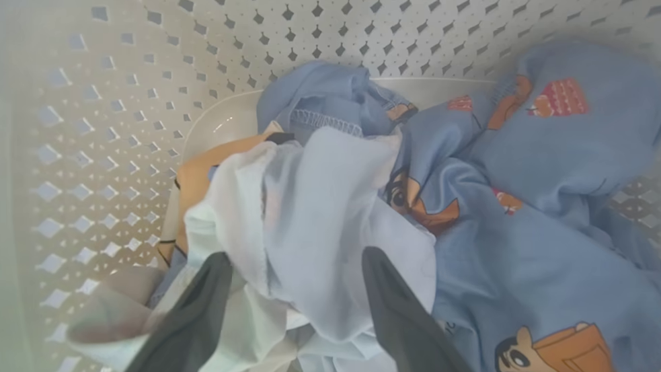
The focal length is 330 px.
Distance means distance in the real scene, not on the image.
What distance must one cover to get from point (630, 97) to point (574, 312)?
0.271 ft

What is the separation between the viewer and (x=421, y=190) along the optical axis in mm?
156

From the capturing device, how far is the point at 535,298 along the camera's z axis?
5.09 inches

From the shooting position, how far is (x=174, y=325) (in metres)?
0.07

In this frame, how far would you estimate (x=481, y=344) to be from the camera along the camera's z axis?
151 millimetres

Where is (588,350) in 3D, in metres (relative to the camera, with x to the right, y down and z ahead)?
(0.092, 0.059, 0.120)

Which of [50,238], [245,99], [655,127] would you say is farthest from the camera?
[245,99]

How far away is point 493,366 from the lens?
14.8cm

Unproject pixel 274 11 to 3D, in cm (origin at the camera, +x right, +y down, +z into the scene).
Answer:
(-2.0, -6.1, 11.8)

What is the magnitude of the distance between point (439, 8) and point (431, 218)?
85mm

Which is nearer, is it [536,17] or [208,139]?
[536,17]

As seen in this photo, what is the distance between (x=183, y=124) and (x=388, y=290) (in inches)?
4.79

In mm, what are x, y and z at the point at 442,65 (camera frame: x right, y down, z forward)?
(53, -57, 163)

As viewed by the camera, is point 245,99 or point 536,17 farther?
point 245,99

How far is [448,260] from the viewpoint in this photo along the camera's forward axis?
147 mm

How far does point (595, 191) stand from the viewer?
0.403 ft

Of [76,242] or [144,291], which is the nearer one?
[76,242]

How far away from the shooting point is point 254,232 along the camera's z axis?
0.09 meters

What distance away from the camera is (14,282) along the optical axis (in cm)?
8.6

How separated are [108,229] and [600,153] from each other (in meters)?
0.18

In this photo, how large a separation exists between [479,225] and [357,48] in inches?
3.60

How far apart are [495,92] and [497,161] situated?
0.05m

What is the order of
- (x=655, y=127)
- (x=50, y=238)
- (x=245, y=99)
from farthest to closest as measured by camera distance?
1. (x=245, y=99)
2. (x=655, y=127)
3. (x=50, y=238)
